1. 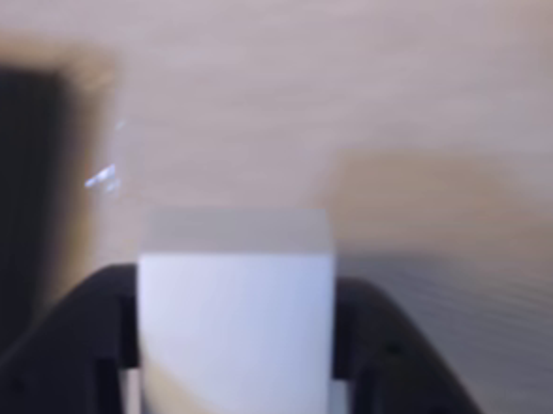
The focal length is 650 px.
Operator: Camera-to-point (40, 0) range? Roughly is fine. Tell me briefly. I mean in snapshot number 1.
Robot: Somewhere near 0.20 metres.
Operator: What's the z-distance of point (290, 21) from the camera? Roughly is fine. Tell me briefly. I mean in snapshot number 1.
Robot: 0.19 metres from the camera.
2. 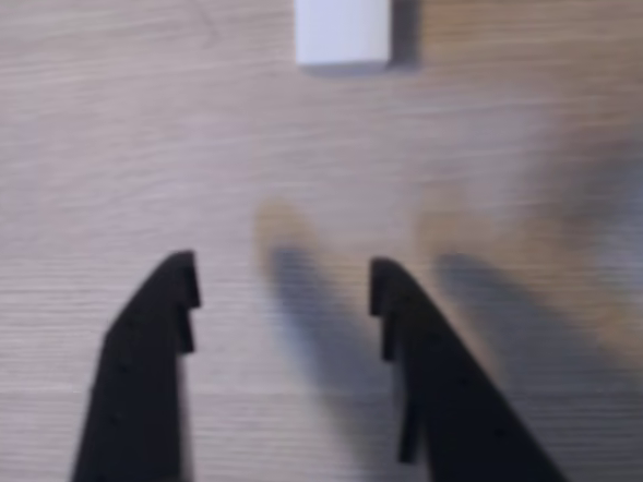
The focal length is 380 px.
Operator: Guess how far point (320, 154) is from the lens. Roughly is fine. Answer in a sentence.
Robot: It's about 0.14 metres away.
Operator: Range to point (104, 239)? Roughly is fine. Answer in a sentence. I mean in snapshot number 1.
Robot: Its depth is about 0.20 metres.
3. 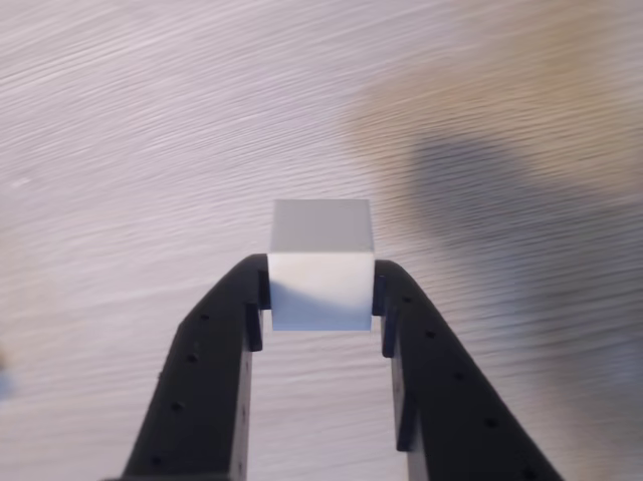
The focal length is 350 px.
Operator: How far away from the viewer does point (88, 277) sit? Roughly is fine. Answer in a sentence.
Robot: It's about 0.22 metres away.
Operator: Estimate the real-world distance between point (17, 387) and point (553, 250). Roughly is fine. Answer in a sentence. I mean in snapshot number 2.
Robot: That's roughly 0.22 metres.
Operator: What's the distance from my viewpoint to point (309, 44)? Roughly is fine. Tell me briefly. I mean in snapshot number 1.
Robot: Roughly 0.19 metres.
